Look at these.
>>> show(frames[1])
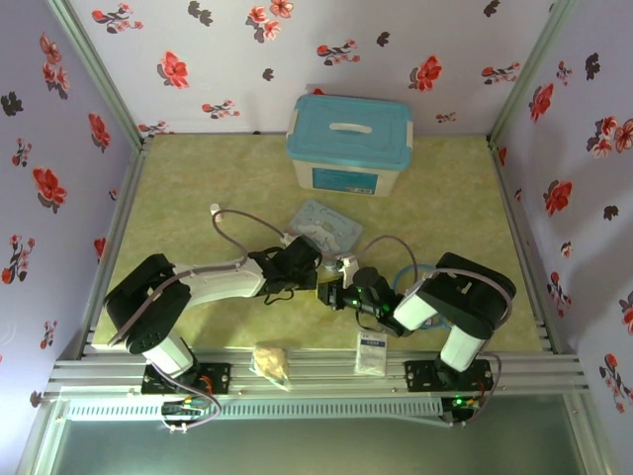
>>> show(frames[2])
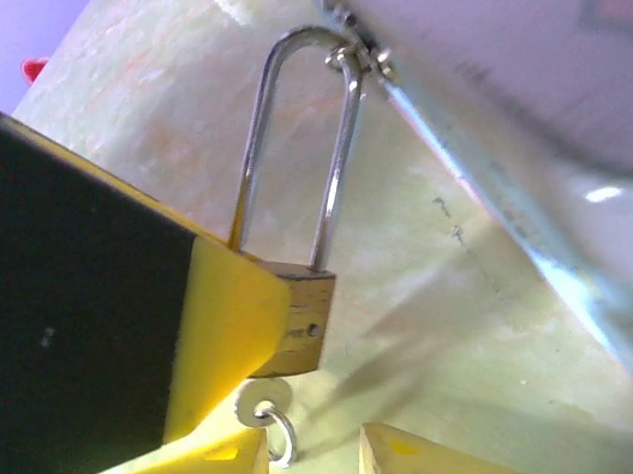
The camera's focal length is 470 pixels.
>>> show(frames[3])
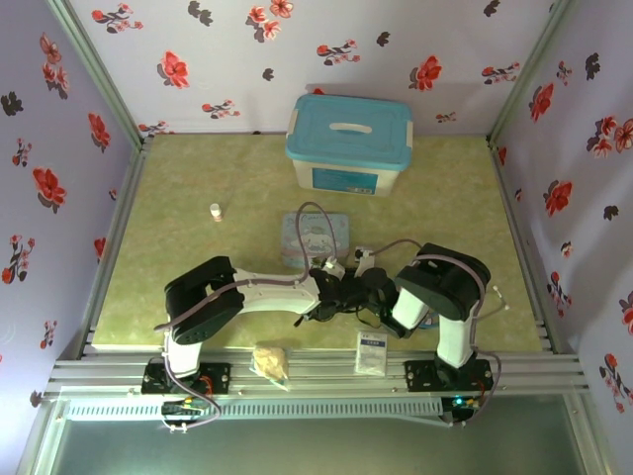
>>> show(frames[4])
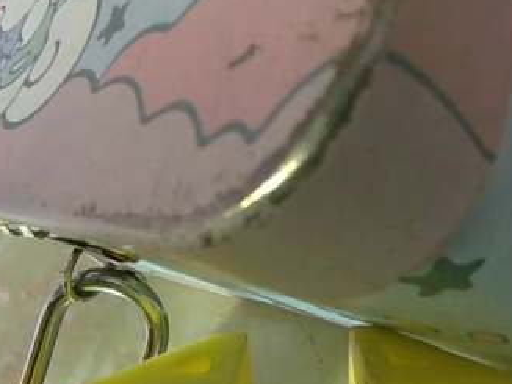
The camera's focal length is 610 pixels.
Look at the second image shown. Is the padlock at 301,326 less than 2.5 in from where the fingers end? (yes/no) Yes
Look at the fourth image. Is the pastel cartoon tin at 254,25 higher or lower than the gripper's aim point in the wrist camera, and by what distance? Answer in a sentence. Nudge it 2.3 in up.
